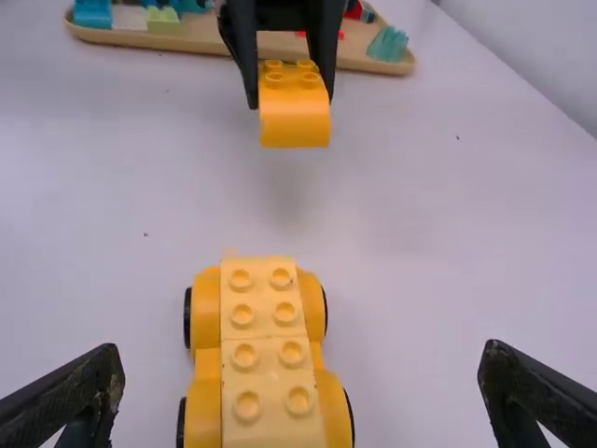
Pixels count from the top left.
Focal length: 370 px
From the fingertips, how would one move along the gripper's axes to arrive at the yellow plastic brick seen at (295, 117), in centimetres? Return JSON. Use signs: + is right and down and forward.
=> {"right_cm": -0.3, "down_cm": -4.6, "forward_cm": 9.8}
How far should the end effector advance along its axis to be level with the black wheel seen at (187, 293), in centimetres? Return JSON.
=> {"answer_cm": 5.5}
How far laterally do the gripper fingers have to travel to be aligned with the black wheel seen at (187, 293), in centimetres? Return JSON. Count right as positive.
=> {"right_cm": -4.8}
